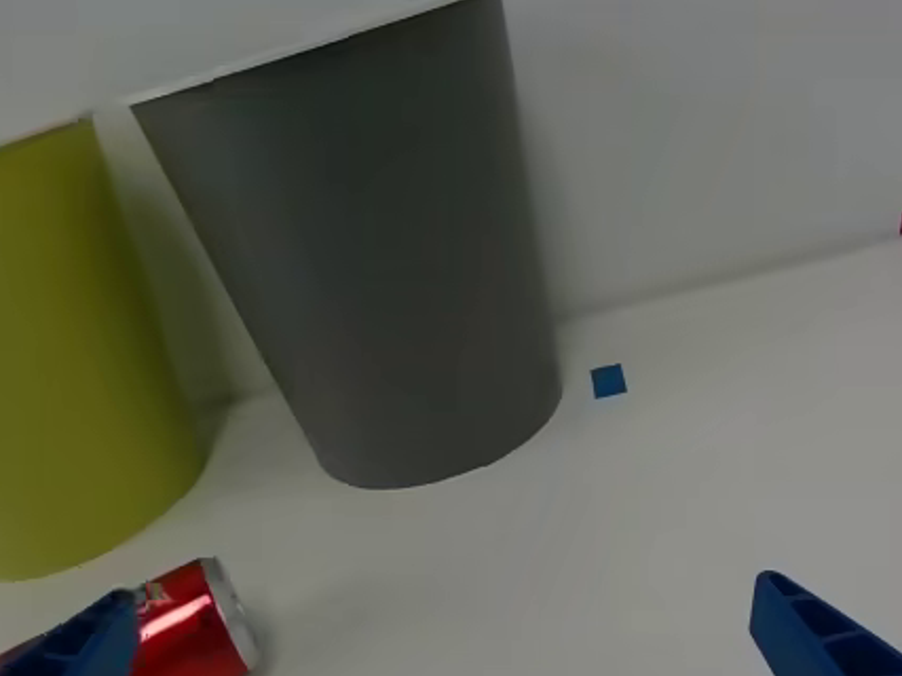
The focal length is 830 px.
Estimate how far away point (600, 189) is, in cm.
54.7
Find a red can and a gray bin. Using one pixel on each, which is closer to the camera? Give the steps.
Red can: at (195, 632), depth ≈ 32.1 cm
Gray bin: at (381, 233), depth ≈ 38.0 cm
Comparison: 32.1 < 38.0
Closer: red can
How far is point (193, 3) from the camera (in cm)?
49.5
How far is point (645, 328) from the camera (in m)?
0.543
